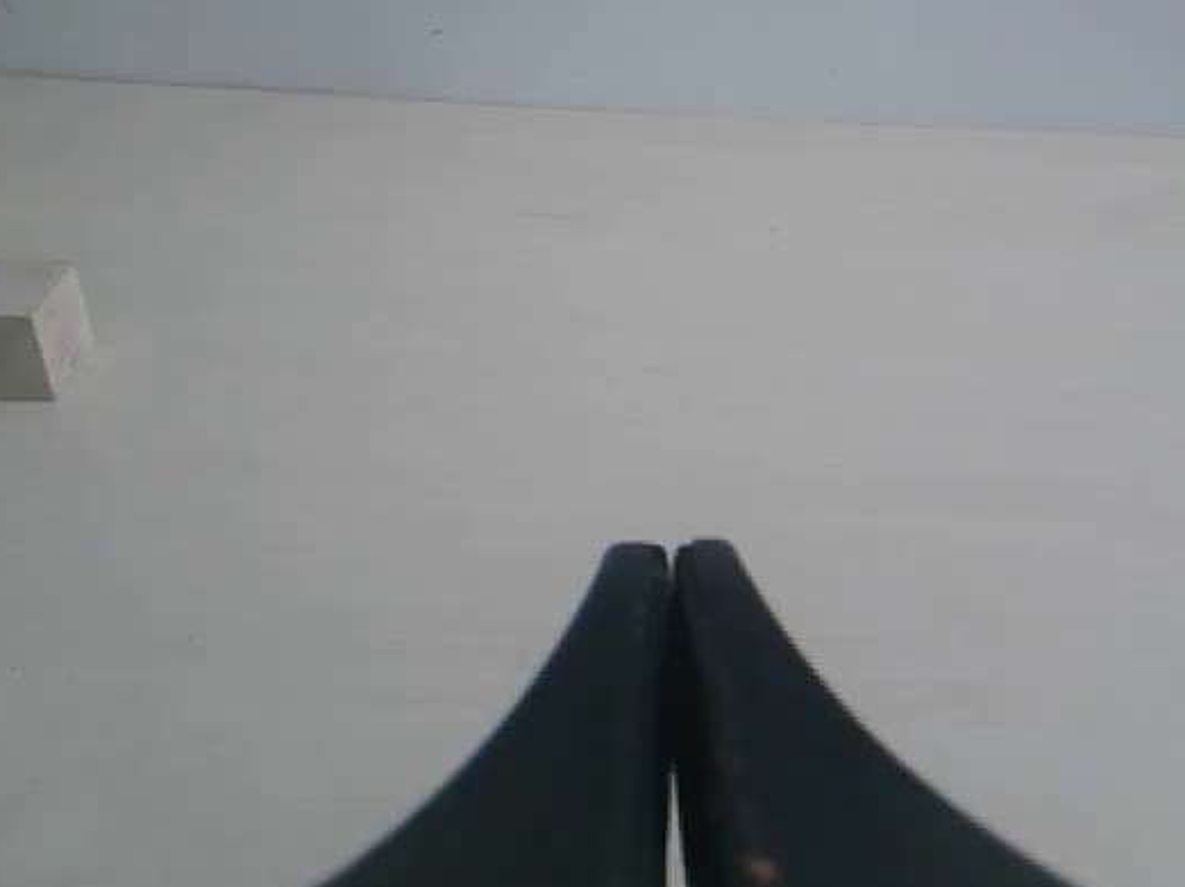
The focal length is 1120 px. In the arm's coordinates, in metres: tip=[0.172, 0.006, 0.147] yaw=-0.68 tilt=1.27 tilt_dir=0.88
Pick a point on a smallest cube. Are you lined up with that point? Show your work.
Smallest cube: pixel (12, 330)
Where the gripper would land if lowered vertically: below the image
Gap right in the image: about -0.220 m
Gap up in the image: about 0.242 m
Image right, in the arm's axes = (cos(yaw), sin(yaw)) = (cos(-0.68), sin(-0.68)) = (0.778, -0.629)
Image up, in the arm's axes = (-sin(yaw), cos(yaw)) = (0.629, 0.778)
Move = gap right * image right + gap up * image up = -0.220 * (0.778, -0.629) + 0.242 * (0.629, 0.778) = (-0.019, 0.327) m
Target = tip + move = (0.172, 0.006) + (-0.019, 0.327) = (0.153, 0.333) m
Length of the move = sqrt((-0.019)^2 + 0.327^2) = 0.328 m
Lined up (within 0.02 m)? 0.328 >= 0.02, so no
